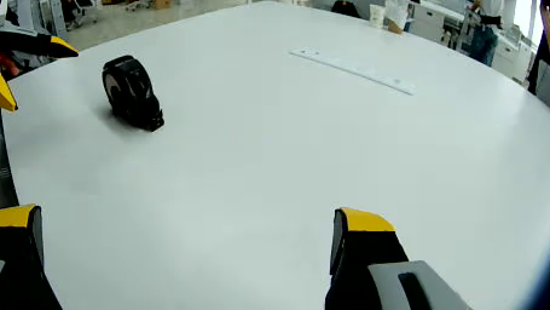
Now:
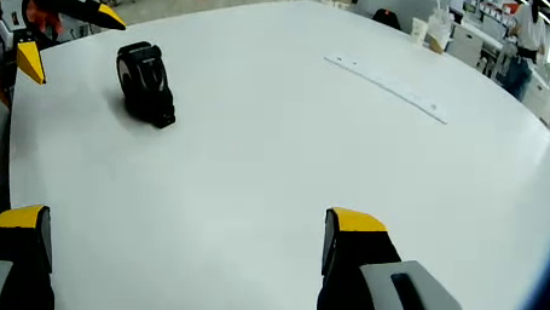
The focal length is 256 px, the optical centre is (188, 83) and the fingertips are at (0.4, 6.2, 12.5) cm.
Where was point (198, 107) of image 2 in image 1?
[183, 110]
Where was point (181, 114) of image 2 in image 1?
[168, 118]
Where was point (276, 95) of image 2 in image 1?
[251, 90]
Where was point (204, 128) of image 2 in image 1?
[190, 131]
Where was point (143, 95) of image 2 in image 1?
[132, 103]
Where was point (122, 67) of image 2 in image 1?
[110, 80]
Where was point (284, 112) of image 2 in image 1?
[261, 104]
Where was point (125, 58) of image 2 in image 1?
[112, 72]
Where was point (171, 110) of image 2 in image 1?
[159, 114]
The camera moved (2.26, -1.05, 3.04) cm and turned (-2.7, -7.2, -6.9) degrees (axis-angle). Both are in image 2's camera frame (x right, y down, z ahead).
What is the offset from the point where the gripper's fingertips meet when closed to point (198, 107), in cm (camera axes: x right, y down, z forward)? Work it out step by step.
Same point in image 1: (183, 110)
Lens distortion: small
With the camera's turn undone = (183, 110) rotated by (2.7, 7.2, 6.9) degrees = (213, 99)
Disparity in x = 213 - 198 = 15 px
Pixels from centre = 213 - 188 = 25 px
Depth = (focal length * move right - pixels from centre * move ahead) / disparity = (256 * 2.26 - 25 * 3.04) / 15 = (578.56 - 76) / 15 = 502.56 / 15 = 33.5 cm
Right of the camera = (x - centre x) * depth / focal length = (198 - 188) * 33.5 / 256 = 1.3 cm
Down from the camera = (y - centre y) * depth / focal length = (107 - 83) * 33.5 / 256 = 3.1 cm
Offset = (right, down, depth) - fingertips = (1.3, 3.1, 33.5) - (0.4, 6.2, 12.5) = (0.9, -3.1, 21.0) cm
Between the fingers? no
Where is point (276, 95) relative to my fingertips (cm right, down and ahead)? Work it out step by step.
Same point in image 1: (251, 90)
Lens distortion: too large to triangulate
Depth ~ 35.5 cm
Right of the camera ~ 12.6 cm
Down from the camera ~ 1.6 cm
Offset = (right, down, depth) - fingertips = (12.6, 1.6, 35.5) - (0.4, 6.2, 12.5) = (12.2, -4.6, 23.0) cm
Between the fingers? no
